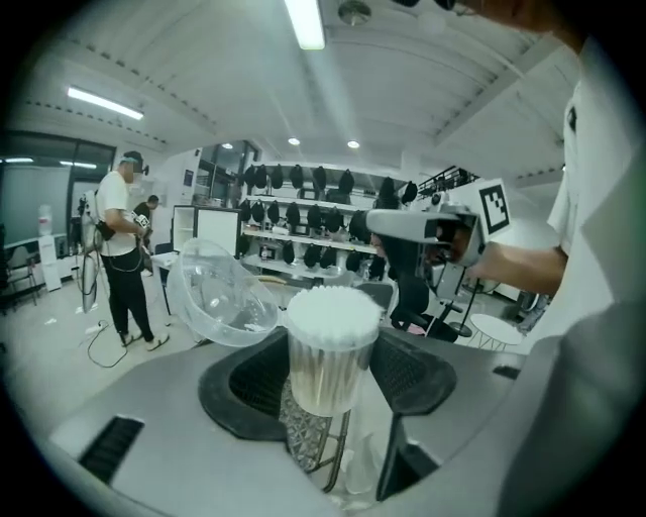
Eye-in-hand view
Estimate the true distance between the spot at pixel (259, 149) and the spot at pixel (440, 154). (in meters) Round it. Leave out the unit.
6.84
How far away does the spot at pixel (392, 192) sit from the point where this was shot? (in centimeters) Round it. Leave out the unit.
144
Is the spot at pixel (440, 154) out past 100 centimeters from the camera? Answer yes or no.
yes
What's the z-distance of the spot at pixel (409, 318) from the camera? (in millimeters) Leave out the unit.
1097
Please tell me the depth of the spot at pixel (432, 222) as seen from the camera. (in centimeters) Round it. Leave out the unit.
14
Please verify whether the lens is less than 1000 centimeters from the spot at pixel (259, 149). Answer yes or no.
yes
